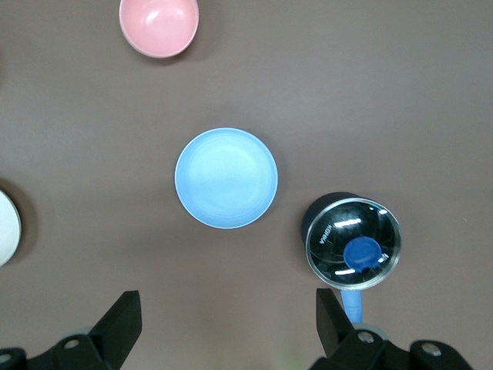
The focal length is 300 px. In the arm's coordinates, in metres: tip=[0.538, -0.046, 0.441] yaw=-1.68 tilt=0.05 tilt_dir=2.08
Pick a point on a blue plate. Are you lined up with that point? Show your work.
Blue plate: at (226, 169)
Going straight down, the gripper lands at: (249, 184)
Error right in the picture ≈ -0.044 m
Error up in the picture ≈ 0.030 m
Picture right, in the arm's axes = (cos(yaw), sin(yaw)) = (cos(-1.68), sin(-1.68)) = (-0.109, -0.994)
Picture up, in the arm's axes = (-sin(yaw), cos(yaw)) = (0.994, -0.109)
Move = error right * picture right + error up * picture up = -0.044 * (-0.109, -0.994) + 0.030 * (0.994, -0.109) = (0.035, 0.040) m
Goal = tip + move = (0.538, -0.046) + (0.035, 0.040) = (0.573, -0.006) m
Length of the move = sqrt(0.035^2 + 0.040^2) = 0.053 m
Lined up (within 0.02 m)? 0.053 >= 0.02, so no
